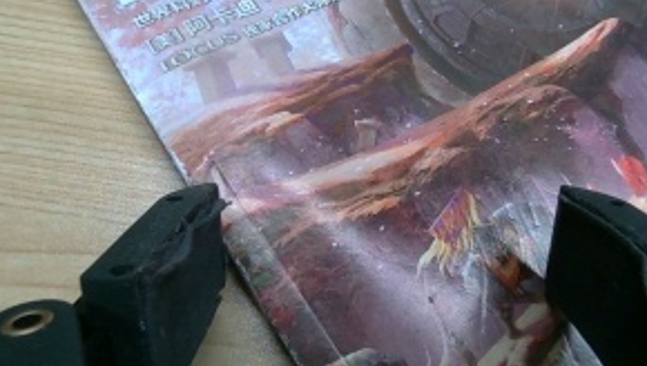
What's the z-distance of the magazine at (447, 123) from the camera?
Answer:
Approximately 110 millimeters.
How far does the camera sit from point (217, 320)?
Answer:
Depth: 101 millimeters.
Which of these is closer to the viewer: point (469, 50) or point (596, 172)?
Answer:
Point (596, 172) sits closer.
I'd like the distance from the camera to point (369, 88).
Answer:
Somewhere near 116 millimeters.
Estimate the distance that separates point (253, 3) and the magazine at (447, 123).
Answer:
Roughly 63 millimeters in a straight line.
